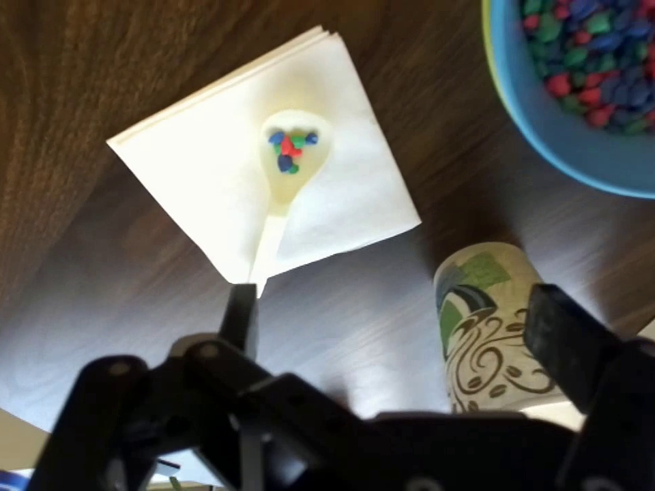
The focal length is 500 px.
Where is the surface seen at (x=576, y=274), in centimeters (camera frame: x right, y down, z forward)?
(16.1, 1.9, 33.6)

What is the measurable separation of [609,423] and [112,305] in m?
0.31

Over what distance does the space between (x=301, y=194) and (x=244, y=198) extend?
1.24 inches

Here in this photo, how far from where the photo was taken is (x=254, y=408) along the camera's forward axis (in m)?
0.09

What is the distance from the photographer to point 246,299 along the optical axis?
5.55 inches

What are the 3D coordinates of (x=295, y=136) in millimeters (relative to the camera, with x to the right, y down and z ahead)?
(-16, -54, 247)

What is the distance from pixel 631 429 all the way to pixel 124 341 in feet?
1.12

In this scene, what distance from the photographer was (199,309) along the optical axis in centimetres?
34.0

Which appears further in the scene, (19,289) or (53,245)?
(19,289)

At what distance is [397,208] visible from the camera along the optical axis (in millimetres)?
286

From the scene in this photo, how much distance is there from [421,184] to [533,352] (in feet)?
0.45

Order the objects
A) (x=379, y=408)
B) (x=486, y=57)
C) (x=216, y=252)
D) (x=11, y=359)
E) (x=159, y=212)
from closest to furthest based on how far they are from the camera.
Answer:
(x=486, y=57), (x=159, y=212), (x=216, y=252), (x=11, y=359), (x=379, y=408)

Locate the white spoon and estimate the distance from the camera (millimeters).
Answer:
(271, 239), 295 millimeters

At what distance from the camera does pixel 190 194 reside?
270mm

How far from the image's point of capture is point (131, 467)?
9.5 cm

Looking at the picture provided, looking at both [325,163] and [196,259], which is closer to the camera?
[325,163]

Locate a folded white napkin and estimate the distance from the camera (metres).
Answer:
(197, 164), 0.257 metres

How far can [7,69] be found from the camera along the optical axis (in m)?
0.22

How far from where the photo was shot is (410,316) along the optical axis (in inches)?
14.12
